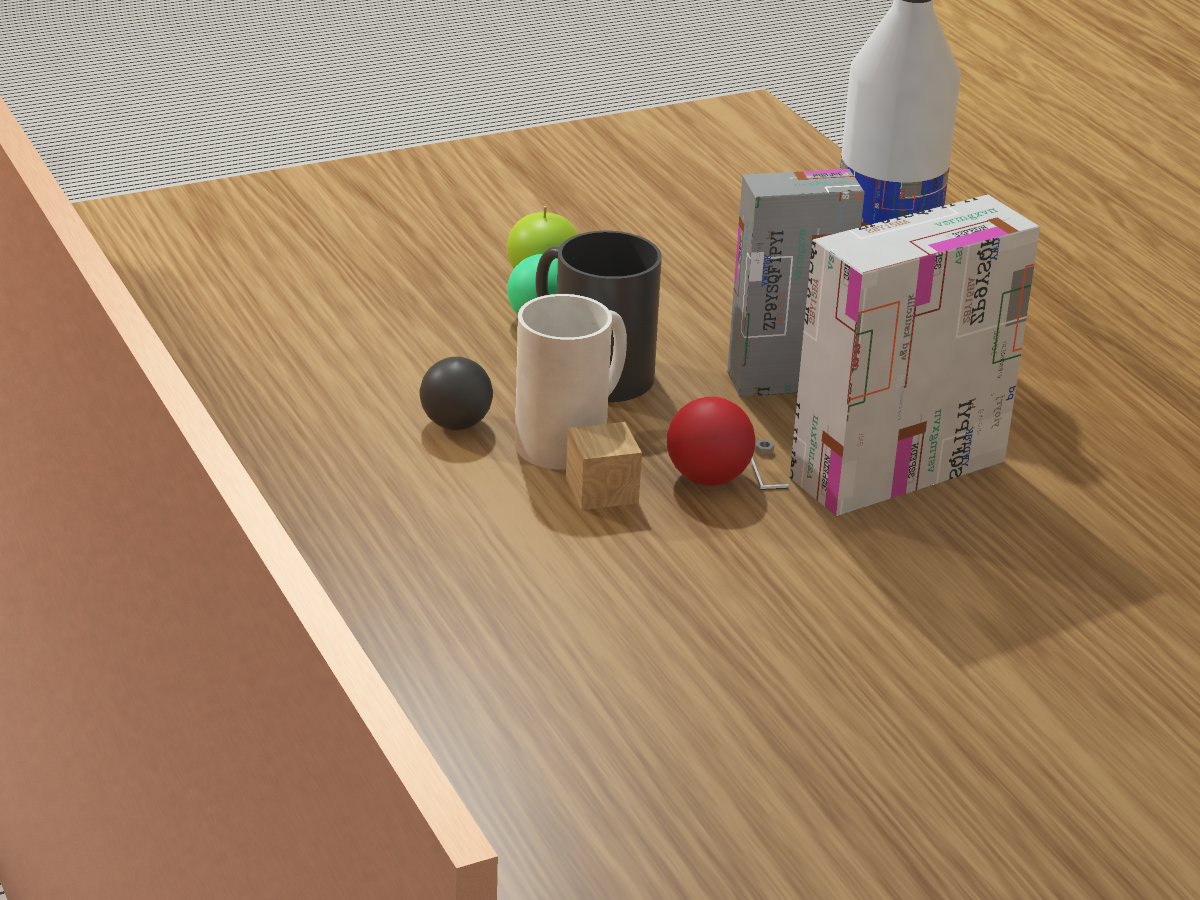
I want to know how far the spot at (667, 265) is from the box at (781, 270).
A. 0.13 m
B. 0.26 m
B
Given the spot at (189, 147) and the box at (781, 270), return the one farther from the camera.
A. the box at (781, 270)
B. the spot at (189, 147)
B
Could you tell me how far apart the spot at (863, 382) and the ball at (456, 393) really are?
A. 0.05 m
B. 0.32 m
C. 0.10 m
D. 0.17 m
B
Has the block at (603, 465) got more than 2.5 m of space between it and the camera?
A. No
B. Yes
A
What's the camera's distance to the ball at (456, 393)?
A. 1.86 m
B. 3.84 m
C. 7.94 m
A
